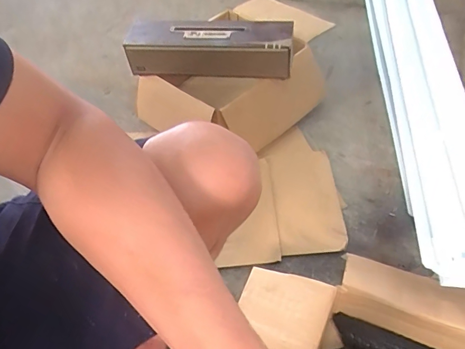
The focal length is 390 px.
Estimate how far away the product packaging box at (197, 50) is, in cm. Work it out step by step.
Opposite edges: (122, 45), (292, 50)
Real span ≈ 39.9 cm
Apparent span = √((292 - 122)² + (50 - 45)²) = 170 px
Distance from the camera = focal length × real span / apparent span = 390 × 39.9 / 170 = 91.5 cm
